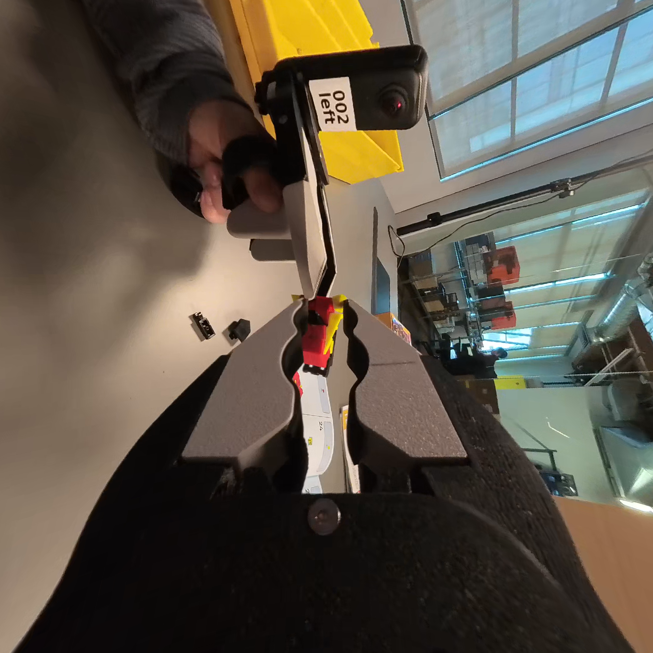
### closer to camera: the point at (x=0, y=61) or the point at (x=435, y=122)?
The point at (x=0, y=61)

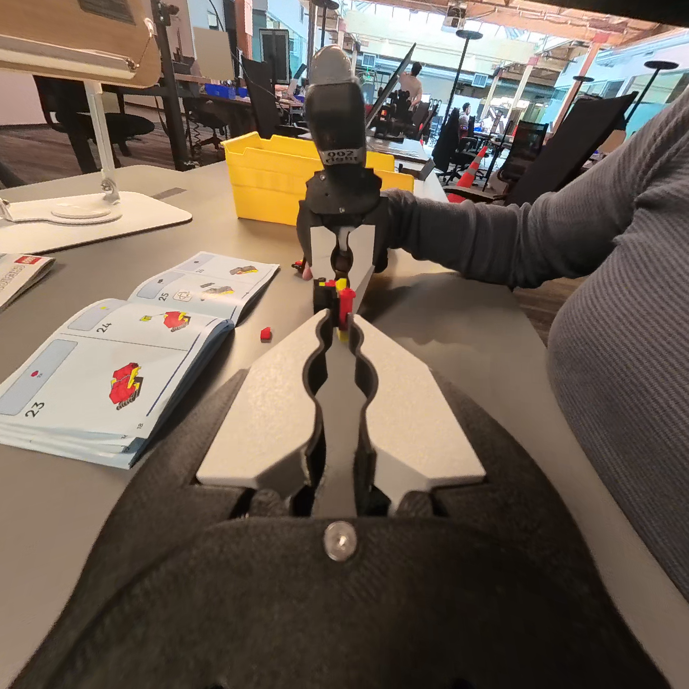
### closer to camera: the point at (x=510, y=479) or the point at (x=491, y=326)?
The point at (x=510, y=479)

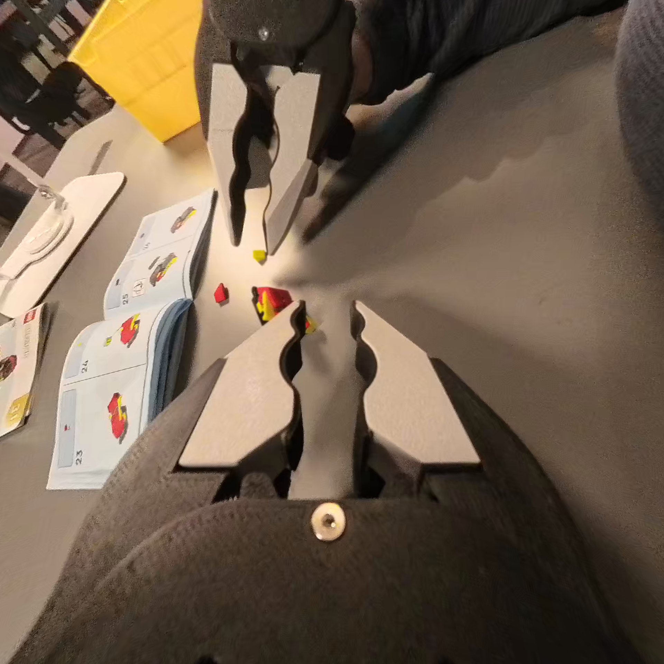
### closer to camera: the point at (x=661, y=139) or the point at (x=39, y=459)?
The point at (x=661, y=139)

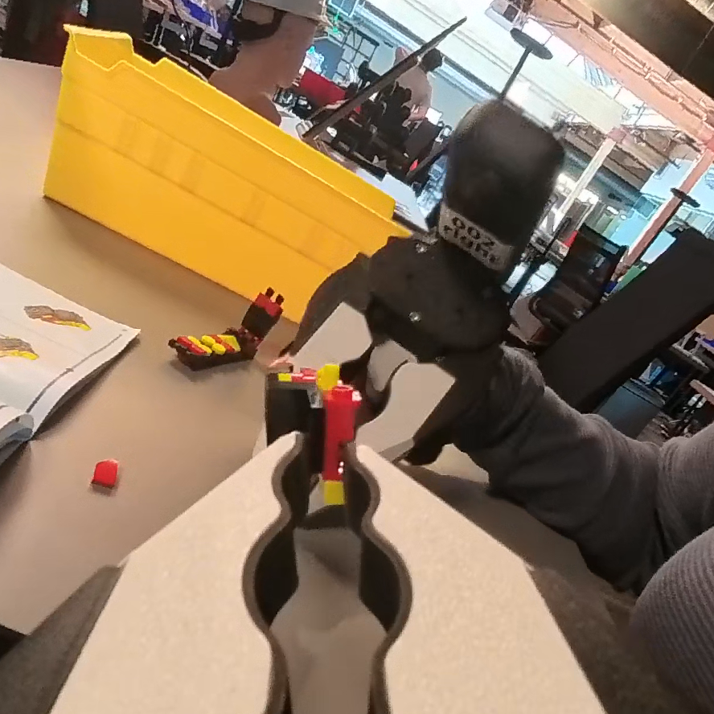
### closer to camera: the point at (x=73, y=39) or the point at (x=22, y=284)?
The point at (x=22, y=284)

